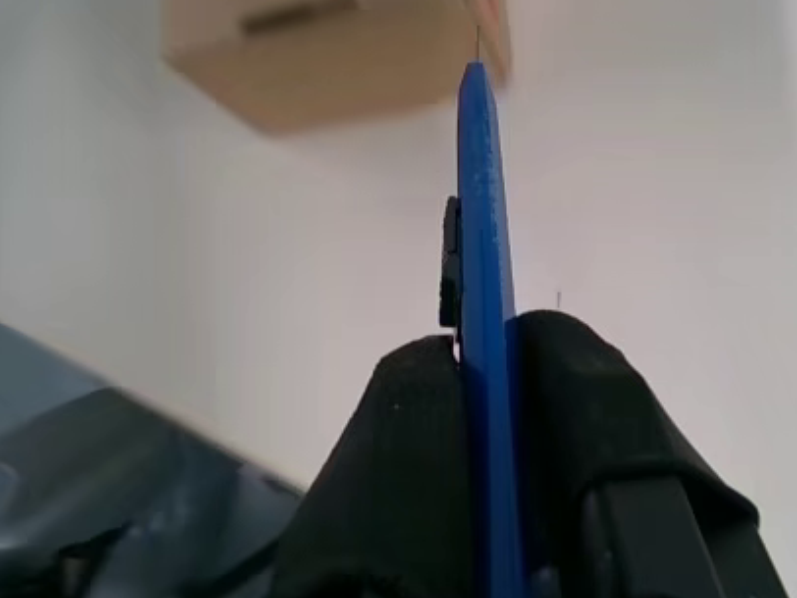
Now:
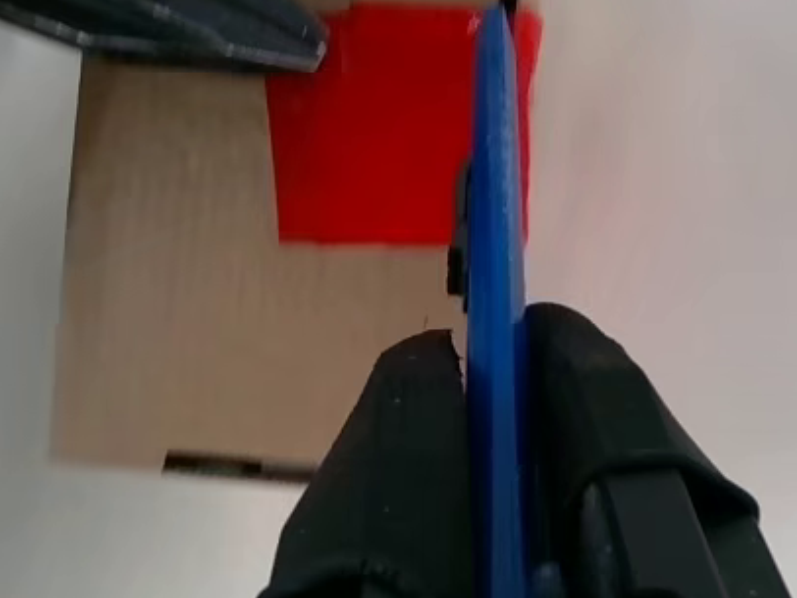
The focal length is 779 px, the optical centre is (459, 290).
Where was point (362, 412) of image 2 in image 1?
on the gripper
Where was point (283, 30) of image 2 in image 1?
out of view
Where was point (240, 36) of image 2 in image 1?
out of view
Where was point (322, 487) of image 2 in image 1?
on the gripper
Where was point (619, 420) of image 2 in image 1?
on the gripper
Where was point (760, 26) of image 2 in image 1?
out of view
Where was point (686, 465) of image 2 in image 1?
on the gripper
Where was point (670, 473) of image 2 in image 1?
on the gripper
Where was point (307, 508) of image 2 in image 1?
on the gripper
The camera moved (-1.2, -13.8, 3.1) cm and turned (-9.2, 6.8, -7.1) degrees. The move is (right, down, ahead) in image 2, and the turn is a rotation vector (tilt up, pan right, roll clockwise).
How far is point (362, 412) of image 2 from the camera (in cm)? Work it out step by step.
Same point in image 1: it moves with the camera, so can't triangulate
Depth by eye: about 7.3 cm
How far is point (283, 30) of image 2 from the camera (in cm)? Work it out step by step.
Same point in image 1: out of view, so can't triangulate
Depth by eye: about 12.9 cm
